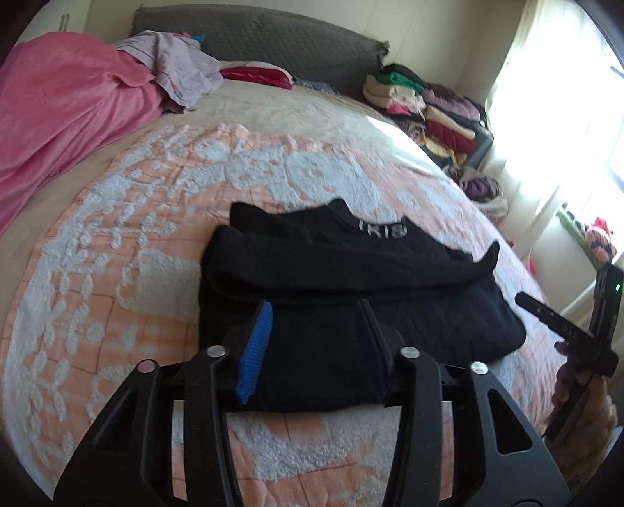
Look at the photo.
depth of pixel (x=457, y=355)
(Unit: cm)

About 20.9cm.

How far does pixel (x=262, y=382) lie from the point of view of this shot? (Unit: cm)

About 14.8cm.

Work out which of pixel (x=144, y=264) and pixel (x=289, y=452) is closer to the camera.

Pixel (x=289, y=452).

